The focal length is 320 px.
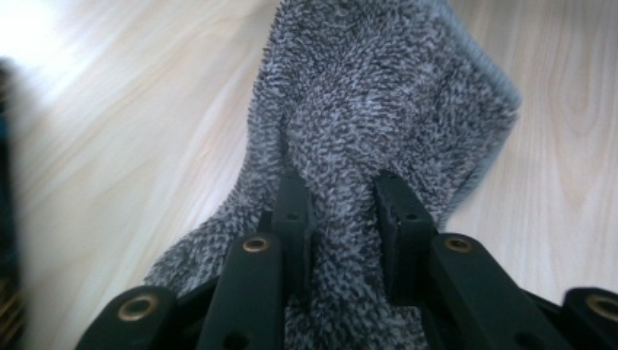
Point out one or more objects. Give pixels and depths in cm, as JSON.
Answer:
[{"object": "grey cloth", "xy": [379, 102], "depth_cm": 9.4}]

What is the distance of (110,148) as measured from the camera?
5.07 inches

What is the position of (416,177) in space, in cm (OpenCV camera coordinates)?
(3.3, 0.1, 9.9)

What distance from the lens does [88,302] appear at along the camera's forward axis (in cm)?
10.7

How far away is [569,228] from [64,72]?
0.749 feet

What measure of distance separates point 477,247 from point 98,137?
14.2 cm

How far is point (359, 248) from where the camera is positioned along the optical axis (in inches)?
3.22

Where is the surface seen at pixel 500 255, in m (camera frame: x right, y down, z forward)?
(0.075, 0.032, 0.123)

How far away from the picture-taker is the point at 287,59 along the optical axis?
0.097 metres

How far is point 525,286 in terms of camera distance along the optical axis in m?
0.119

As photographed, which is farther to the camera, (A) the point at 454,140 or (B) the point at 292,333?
(A) the point at 454,140

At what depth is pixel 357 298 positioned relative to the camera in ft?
0.253

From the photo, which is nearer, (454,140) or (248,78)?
(454,140)

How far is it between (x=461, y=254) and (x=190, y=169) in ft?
0.338

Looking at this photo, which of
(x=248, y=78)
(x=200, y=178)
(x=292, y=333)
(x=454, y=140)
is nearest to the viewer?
(x=292, y=333)

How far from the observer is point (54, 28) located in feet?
0.493

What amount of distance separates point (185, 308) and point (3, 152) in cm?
11.7

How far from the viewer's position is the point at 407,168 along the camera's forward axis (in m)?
0.098
